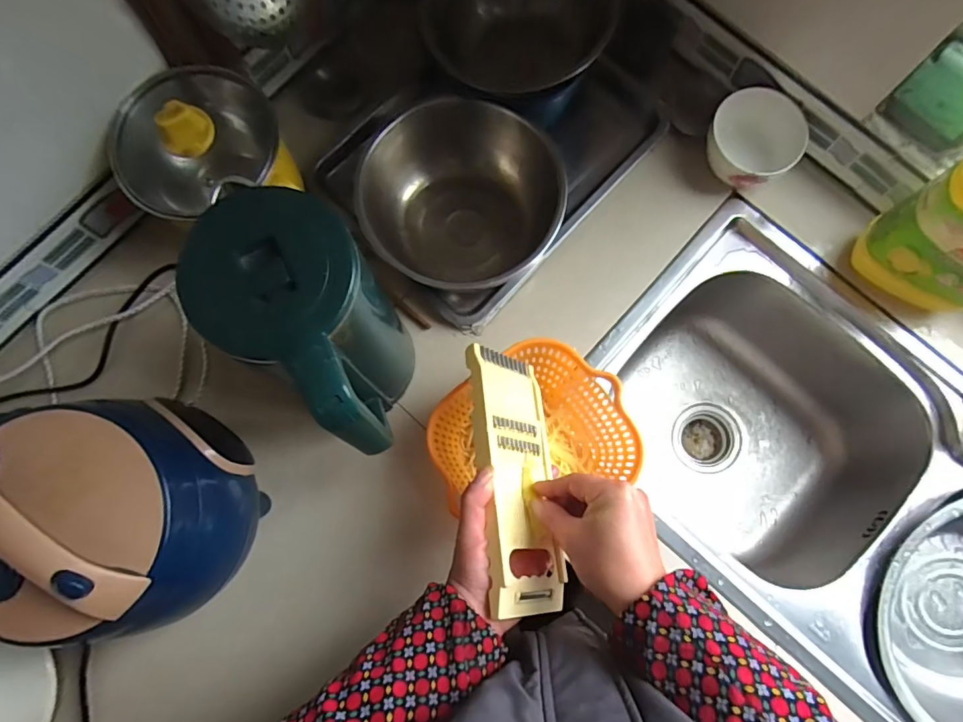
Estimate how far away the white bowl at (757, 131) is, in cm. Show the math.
Edge pixels: (753, 86), (753, 186)
Physical span ≈ 12.0 cm
Span in pixels = 186 − 86 = 100 px
Focal length ≈ 500 px
Distance = focal length × physical span ÷ span in pixels = 500 × 12.0 ÷ 100 = 60.0 cm
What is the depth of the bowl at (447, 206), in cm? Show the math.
Edge pixels: (353, 194), (567, 194)
Physical span ≈ 23.8 cm
Span in pixels = 567 − 353 = 214 px
Distance = focal length × physical span ÷ span in pixels = 500 × 23.8 ÷ 214 = 55.6 cm
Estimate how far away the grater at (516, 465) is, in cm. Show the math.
Edge pixels: (504, 354), (528, 617)
Physical span ≈ 24.2 cm
Span in pixels = √((528 − 504)² + (617 − 354)²) = 264 px
Distance = focal length × physical span ÷ span in pixels = 500 × 24.2 ÷ 264 = 45.8 cm
